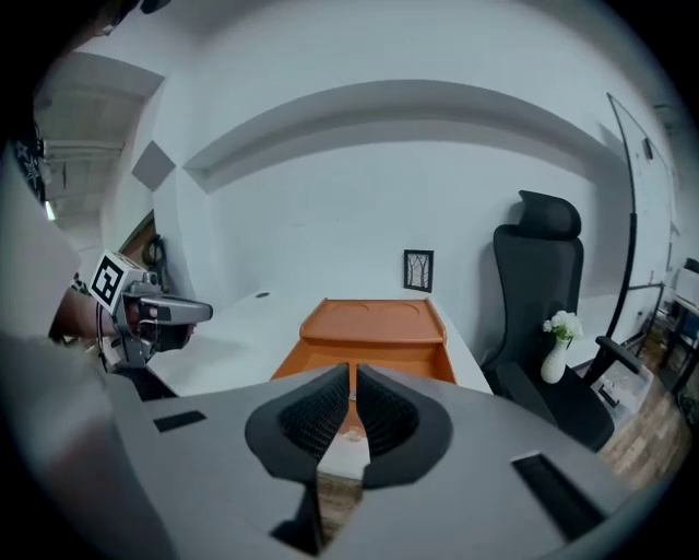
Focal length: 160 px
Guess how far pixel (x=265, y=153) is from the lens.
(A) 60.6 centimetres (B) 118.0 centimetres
A
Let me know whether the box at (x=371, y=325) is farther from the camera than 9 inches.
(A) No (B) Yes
B
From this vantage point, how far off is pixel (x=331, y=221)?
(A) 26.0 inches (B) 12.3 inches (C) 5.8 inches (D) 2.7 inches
A
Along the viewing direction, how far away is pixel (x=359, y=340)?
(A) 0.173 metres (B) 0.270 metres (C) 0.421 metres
B
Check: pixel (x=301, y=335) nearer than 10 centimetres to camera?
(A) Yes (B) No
B
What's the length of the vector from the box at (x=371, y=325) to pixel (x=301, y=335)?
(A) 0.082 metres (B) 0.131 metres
B
